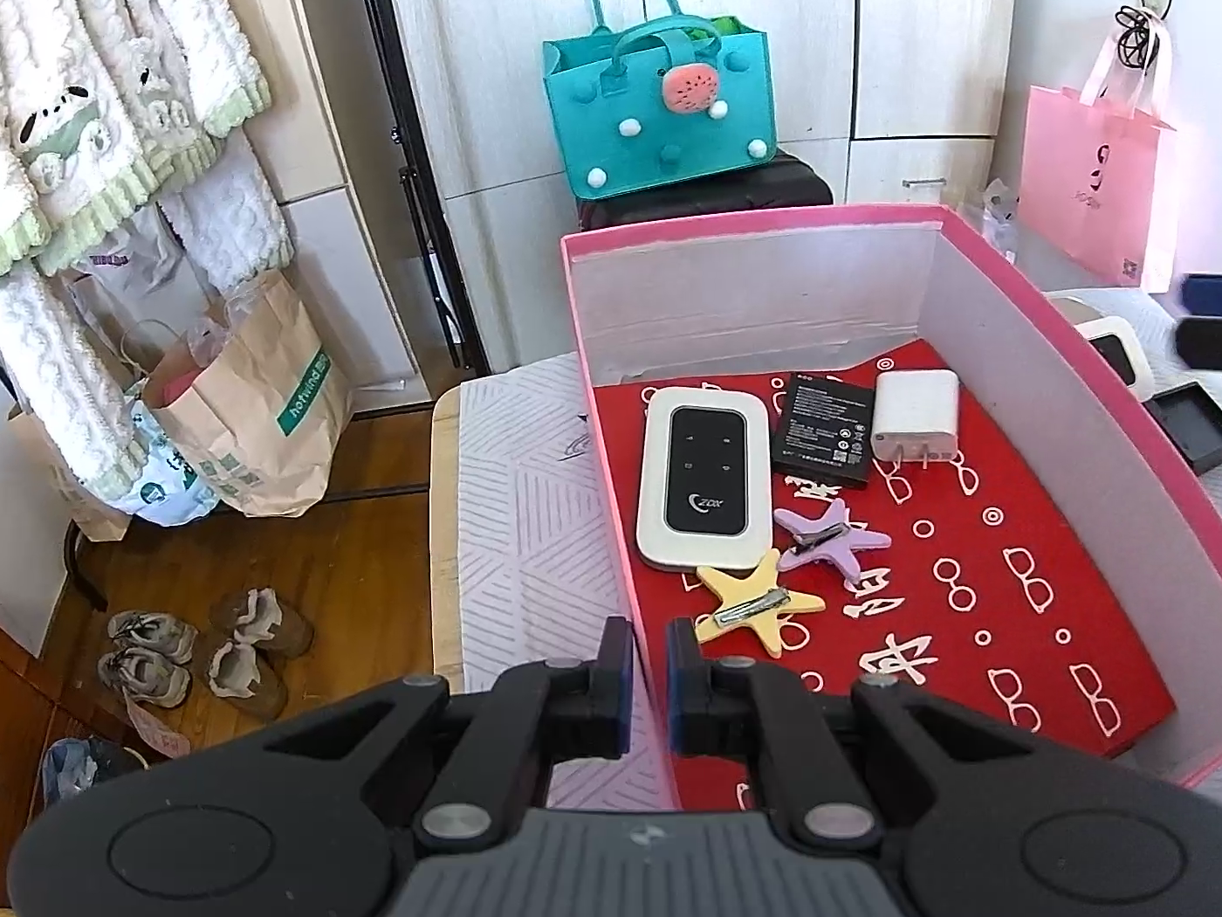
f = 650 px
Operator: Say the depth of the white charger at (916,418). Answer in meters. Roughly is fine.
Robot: 0.29 m, roughly.
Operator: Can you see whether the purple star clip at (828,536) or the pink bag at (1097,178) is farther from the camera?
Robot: The pink bag, it's more distant.
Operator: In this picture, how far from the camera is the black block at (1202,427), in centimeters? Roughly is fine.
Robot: Looks like 31 cm.
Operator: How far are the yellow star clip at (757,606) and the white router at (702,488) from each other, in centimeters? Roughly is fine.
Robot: Estimated: 6 cm.
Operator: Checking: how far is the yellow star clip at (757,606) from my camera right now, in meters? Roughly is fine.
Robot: Roughly 0.25 m from the viewpoint.
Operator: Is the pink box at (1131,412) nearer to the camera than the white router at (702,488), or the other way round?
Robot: Pretty sure it's the pink box.
